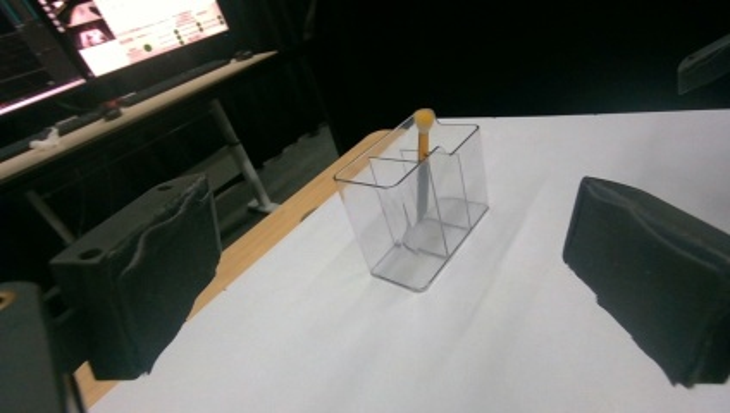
Give me the direct distance from the yellow handle at [422, 140] to point [259, 40]. Round it. Answer: roughly 226 cm
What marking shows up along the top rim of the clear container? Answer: A dark outline
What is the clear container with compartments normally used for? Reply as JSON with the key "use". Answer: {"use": "holding and organizing small items such as pens or brushes"}
How big is the depth gap between point [19, 18] and the yellow handle at [422, 140]? Round it. Answer: roughly 91 cm
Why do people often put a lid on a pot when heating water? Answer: A lid keeps heat in, so the water boils faster.
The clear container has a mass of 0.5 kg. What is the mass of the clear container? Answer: 0.5 kg
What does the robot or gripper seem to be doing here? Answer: Picking up or placing an item in a clear organizer
